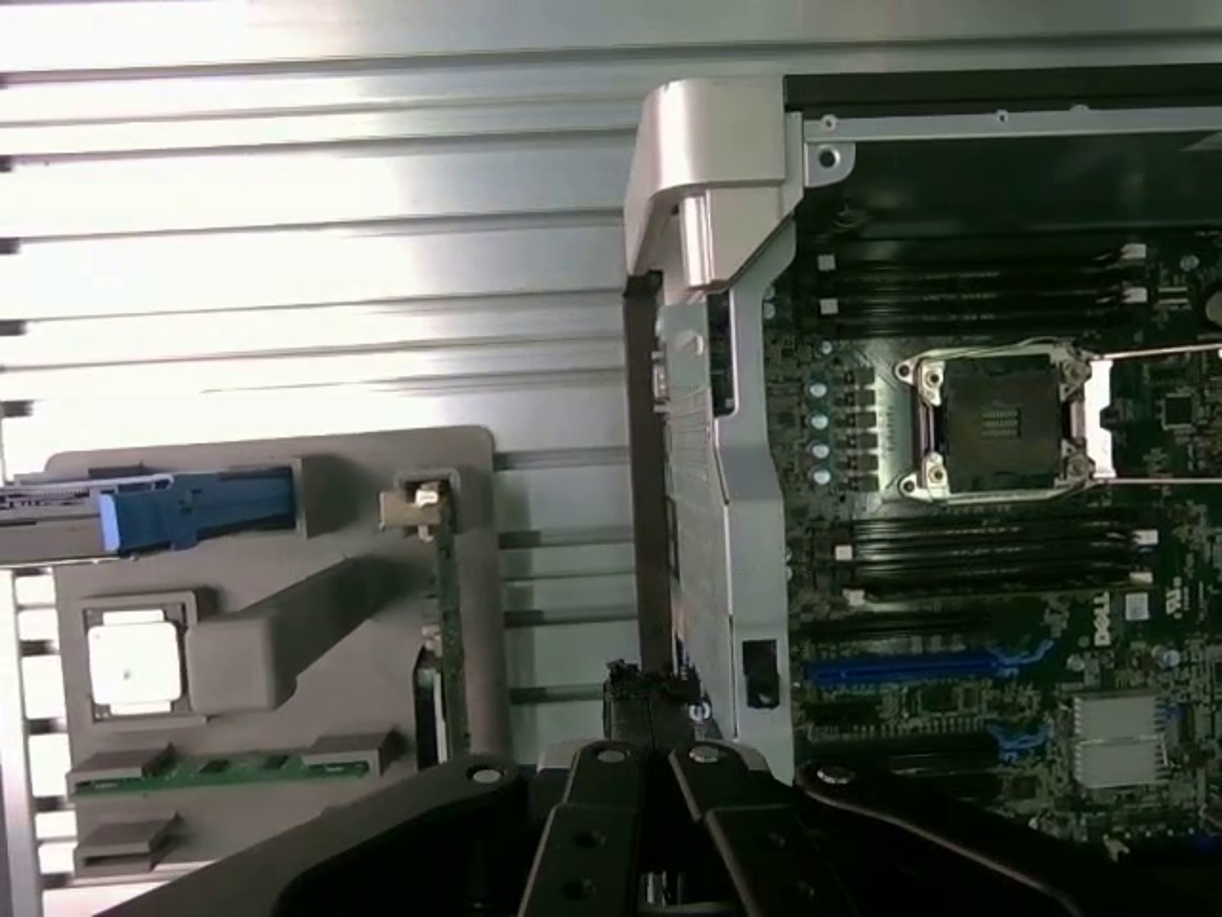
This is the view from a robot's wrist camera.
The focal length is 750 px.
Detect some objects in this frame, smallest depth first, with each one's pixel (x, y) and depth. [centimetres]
1. blue plastic connector: [157, 511], 22.4 cm
2. silver CPU chip: [134, 656], 35.3 cm
3. blue plastic connector: [988, 661], 36.3 cm
4. green motherboard: [999, 461], 36.4 cm

